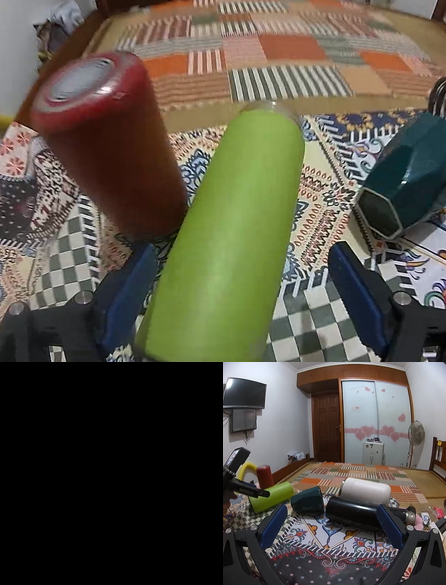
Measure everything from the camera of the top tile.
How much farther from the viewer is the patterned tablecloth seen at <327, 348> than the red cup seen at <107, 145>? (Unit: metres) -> 0.031 metres
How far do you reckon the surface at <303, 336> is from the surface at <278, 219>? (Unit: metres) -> 0.080 metres
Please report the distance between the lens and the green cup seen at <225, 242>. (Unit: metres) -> 0.123 metres
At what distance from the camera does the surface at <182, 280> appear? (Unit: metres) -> 0.113 metres
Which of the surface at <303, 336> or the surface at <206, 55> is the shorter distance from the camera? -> The surface at <303, 336>
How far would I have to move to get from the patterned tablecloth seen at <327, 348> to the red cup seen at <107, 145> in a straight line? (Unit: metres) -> 0.168 metres
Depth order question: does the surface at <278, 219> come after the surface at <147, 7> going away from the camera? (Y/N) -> N
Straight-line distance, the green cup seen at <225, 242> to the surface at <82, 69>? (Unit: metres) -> 0.107 metres
